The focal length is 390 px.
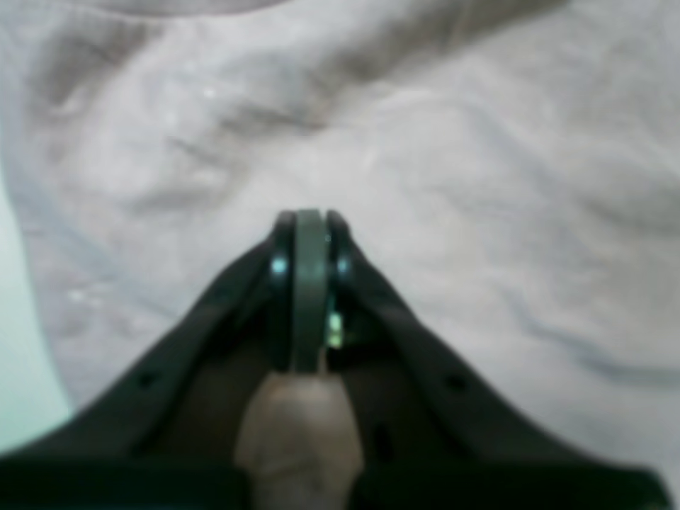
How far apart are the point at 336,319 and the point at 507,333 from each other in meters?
0.063

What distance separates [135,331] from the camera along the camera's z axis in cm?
10.4

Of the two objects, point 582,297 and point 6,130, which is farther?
point 582,297

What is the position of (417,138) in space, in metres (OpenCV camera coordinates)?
(0.022, -0.034, 0.115)

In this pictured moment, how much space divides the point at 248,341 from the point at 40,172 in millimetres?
72

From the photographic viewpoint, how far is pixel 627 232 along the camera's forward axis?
128 millimetres

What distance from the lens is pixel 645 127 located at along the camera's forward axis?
4.92 inches

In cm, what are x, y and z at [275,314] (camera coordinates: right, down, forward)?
(-1.6, 1.5, 9.3)

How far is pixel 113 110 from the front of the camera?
9.8cm

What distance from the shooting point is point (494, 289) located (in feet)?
0.406

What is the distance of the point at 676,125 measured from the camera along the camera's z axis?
12.7cm

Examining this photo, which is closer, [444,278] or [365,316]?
[365,316]

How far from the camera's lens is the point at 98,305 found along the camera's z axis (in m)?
0.101

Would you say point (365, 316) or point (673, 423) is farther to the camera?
point (673, 423)

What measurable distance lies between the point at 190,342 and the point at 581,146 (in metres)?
0.122

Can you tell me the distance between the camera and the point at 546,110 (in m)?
0.120

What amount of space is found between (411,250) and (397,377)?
5.4 cm

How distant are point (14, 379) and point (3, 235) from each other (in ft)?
0.130

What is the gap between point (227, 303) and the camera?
81 mm

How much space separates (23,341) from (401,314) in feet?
0.331

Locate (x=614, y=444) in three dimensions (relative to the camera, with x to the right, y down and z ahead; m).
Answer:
(0.093, 0.065, 0.139)
